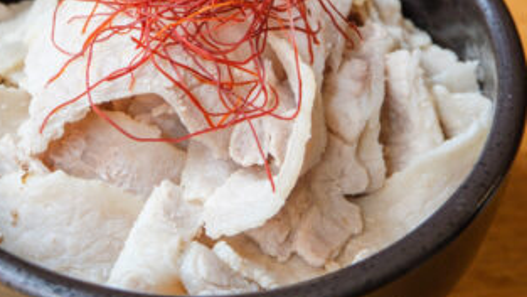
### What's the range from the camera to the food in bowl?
33.8 cm

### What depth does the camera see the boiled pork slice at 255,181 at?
33.4 cm

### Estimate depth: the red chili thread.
35.8 cm

